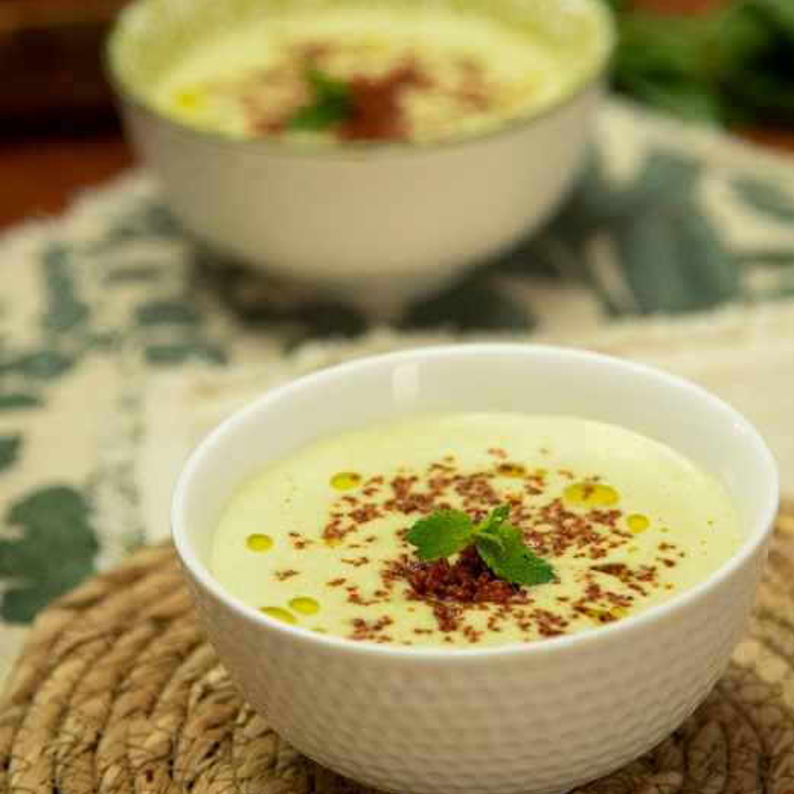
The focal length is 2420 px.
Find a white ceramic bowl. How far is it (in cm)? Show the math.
Position in the image: (366, 183)
Endpoints: (124, 115), (590, 110)
Span in pixels = √((590 - 124)² + (115 - 110)²) = 466 px
Actual span ≈ 14.7 cm
Depth = focal length · actual span / span in pixels = 2420 · 14.7 / 466 = 76.3 cm
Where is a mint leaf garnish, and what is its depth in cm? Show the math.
Position in the image: (486, 544)
Endpoints: (413, 525), (553, 569)
Span in pixels = √((553 - 413)² + (569 - 525)²) = 147 px
Actual span ≈ 2.9 cm
Depth = focal length · actual span / span in pixels = 2420 · 2.9 / 147 = 47.7 cm
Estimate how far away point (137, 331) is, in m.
0.770
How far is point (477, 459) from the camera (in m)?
0.535
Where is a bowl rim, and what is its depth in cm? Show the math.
Position in the image: (505, 648)
Endpoints: (171, 525), (774, 506)
Span in pixels = √((774 - 171)² + (525 - 506)²) = 603 px
Actual span ≈ 11.4 cm
Depth = focal length · actual span / span in pixels = 2420 · 11.4 / 603 = 45.8 cm
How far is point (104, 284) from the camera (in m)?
0.808
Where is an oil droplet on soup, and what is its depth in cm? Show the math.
Position in the image: (590, 494)
Endpoints: (563, 493), (617, 496)
Span in pixels = √((617 - 563)² + (496 - 493)²) = 54 px
Actual span ≈ 1.2 cm
Depth = focal length · actual span / span in pixels = 2420 · 1.2 / 54 = 53.8 cm
